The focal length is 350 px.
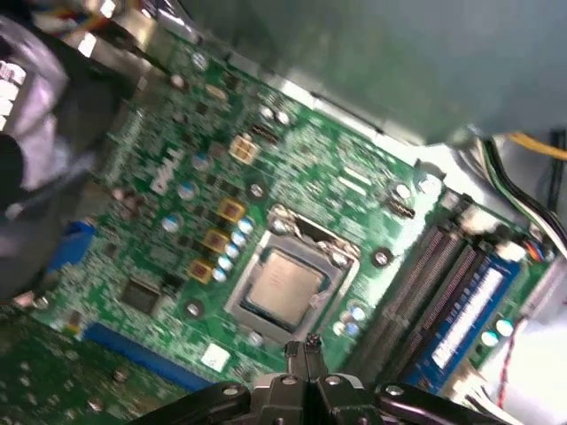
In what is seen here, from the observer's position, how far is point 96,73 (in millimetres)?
114

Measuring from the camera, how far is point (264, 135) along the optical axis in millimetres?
177

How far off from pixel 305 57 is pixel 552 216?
15.0 centimetres

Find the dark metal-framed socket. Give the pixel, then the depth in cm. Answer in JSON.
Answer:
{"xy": [266, 252], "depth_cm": 18.5}

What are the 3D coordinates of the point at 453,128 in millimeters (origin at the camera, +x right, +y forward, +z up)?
(60, 123, 31)

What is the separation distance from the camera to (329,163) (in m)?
0.182

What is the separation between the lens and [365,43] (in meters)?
0.094

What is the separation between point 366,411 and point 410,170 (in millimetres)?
128

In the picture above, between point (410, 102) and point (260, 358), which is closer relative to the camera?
point (410, 102)

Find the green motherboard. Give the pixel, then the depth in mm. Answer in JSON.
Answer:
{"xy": [159, 230], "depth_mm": 190}

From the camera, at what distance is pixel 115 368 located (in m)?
0.177

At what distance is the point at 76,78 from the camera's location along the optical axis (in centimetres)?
11.0

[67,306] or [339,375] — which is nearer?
[339,375]

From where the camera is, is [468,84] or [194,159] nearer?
[468,84]

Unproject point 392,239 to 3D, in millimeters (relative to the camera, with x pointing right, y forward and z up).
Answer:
(58, 186, -12)

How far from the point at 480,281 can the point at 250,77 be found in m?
0.154

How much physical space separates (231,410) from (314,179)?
0.120 meters

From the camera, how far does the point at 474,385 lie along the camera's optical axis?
0.170 meters

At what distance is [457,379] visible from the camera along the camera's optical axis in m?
0.176
